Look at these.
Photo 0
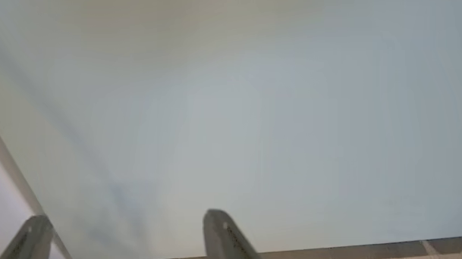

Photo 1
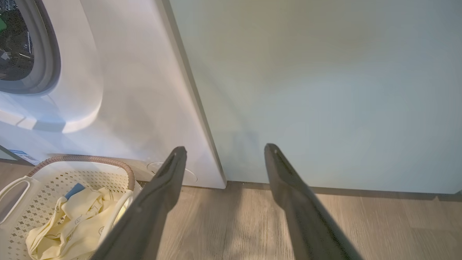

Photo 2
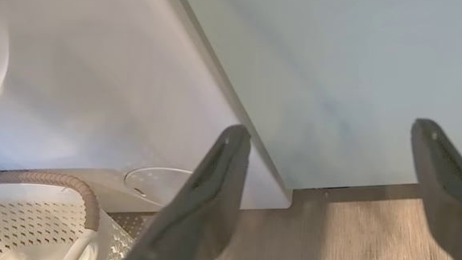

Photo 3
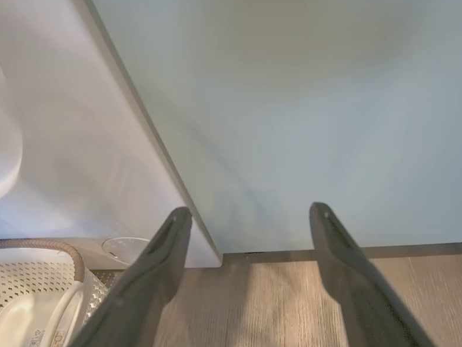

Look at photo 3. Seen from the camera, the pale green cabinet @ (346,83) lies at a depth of 196mm.
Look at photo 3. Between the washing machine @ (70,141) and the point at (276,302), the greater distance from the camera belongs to the point at (276,302).
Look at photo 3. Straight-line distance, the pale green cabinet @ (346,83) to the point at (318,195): 134mm.
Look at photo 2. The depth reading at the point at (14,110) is 368mm.
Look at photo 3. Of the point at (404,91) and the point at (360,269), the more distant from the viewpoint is the point at (404,91).
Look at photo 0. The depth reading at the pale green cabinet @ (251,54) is 211mm.
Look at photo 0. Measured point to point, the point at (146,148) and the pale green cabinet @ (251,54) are 90mm apart.
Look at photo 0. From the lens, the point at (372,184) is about 323mm away.
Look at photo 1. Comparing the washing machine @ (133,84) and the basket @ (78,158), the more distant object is the basket.
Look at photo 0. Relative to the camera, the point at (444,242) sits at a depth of 506mm.
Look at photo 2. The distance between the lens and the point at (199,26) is 256mm.
